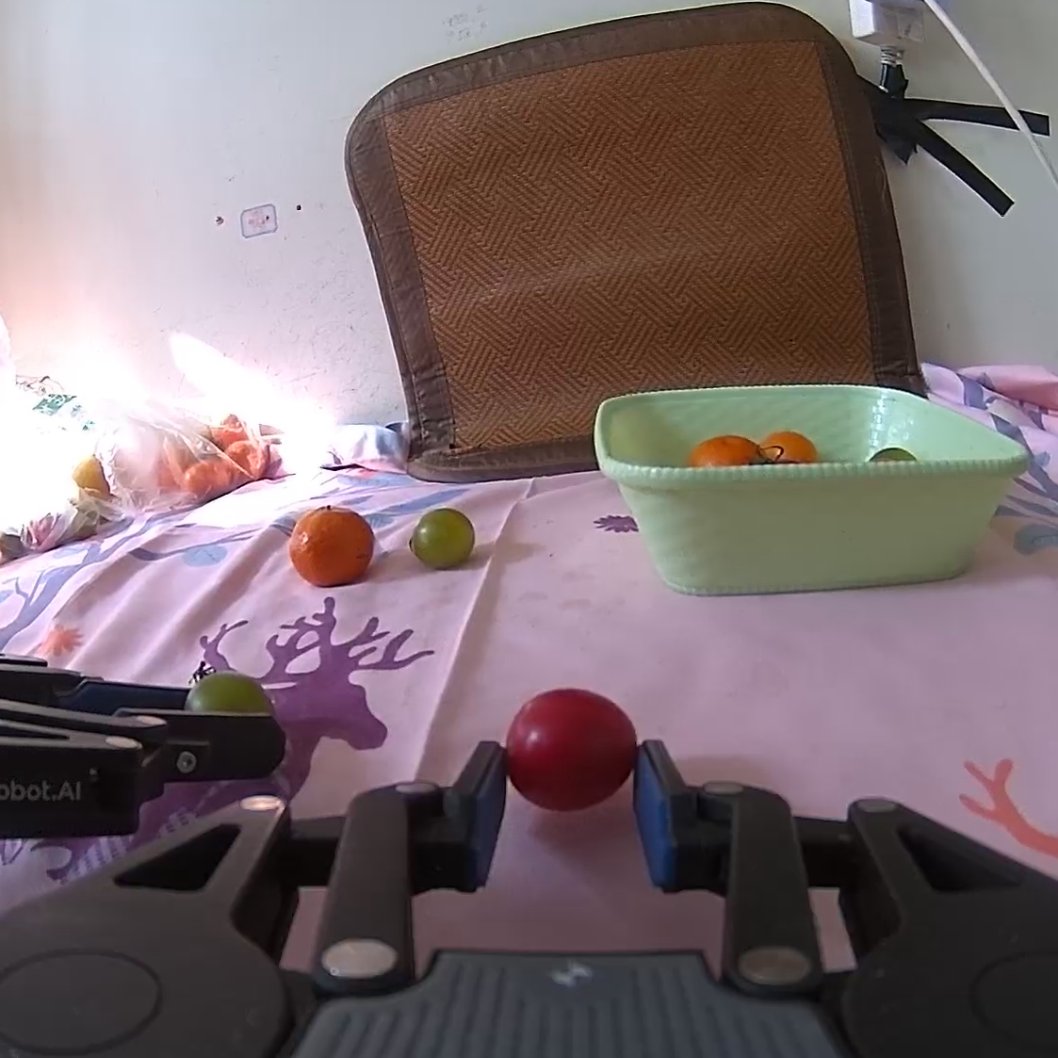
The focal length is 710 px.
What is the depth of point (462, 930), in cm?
14.2
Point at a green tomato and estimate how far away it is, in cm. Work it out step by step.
Location: (443, 538)
Endpoints: (411, 538), (474, 538)
Span in the image = 474 - 411 = 63 px
Real span ≈ 2.8 cm
Depth = focal length · real span / span in the image = 710 · 2.8 / 63 = 31.6 cm
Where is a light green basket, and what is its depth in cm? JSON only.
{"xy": [846, 521], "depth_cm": 23.5}
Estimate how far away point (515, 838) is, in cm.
16.5
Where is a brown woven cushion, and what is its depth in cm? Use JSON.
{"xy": [606, 210], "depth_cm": 44.9}
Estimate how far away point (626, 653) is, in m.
0.23
